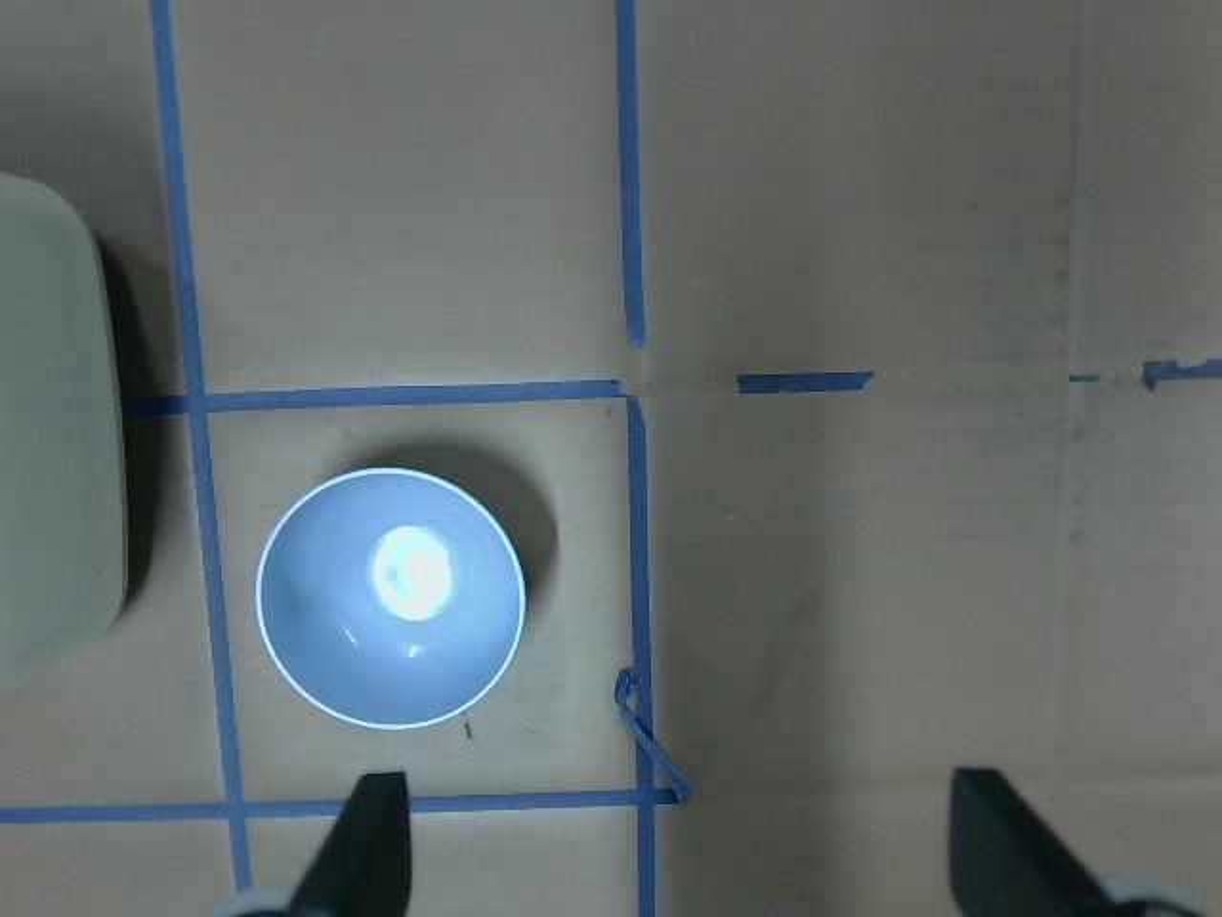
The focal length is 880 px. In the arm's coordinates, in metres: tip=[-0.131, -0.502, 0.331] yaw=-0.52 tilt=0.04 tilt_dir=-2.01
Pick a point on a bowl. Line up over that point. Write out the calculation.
Bowl: pixel (388, 583)
Going straight down, the gripper lands at: (636, 481)
Gap right in the picture ≈ -0.139 m
Gap up in the picture ≈ -0.055 m
Picture right, in the arm's axes = (cos(yaw), sin(yaw)) = (cos(-0.52), sin(-0.52)) = (0.868, -0.497)
Picture up, in the arm's axes = (-sin(yaw), cos(yaw)) = (0.497, 0.868)
Move = gap right × picture right + gap up × picture up = -0.139 × (0.868, -0.497) + (-0.055) × (0.497, 0.868) = (-0.148, 0.021) m
New position = tip + move = (-0.131, -0.502) + (-0.148, 0.021) = (-0.279, -0.481) m
Distance to move = √((-0.148)² + 0.021²) = 0.149 m
Lined up before moving (within 0.02 m)? 0.149 ≥ 0.02, so no
